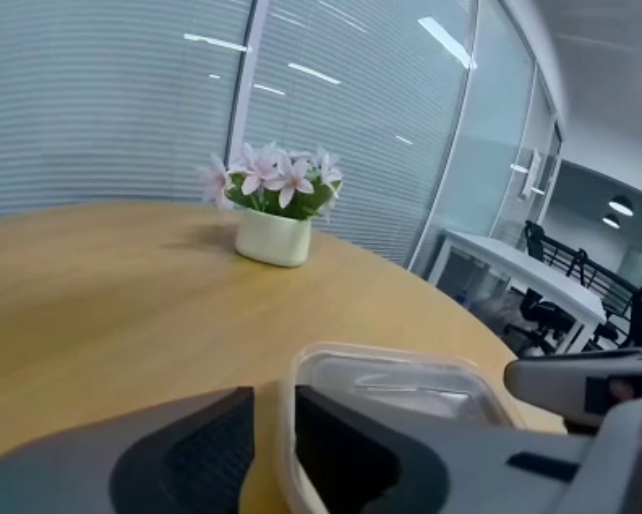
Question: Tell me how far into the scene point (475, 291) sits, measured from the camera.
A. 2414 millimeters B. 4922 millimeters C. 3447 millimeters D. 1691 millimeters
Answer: A

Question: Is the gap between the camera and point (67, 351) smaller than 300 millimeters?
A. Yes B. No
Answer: A

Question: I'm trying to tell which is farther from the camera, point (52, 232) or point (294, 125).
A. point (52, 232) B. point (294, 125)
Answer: B

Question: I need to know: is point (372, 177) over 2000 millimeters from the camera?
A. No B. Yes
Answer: A

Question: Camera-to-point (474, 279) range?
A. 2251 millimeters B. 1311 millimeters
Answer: A

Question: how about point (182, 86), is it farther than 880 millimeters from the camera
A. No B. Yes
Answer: A

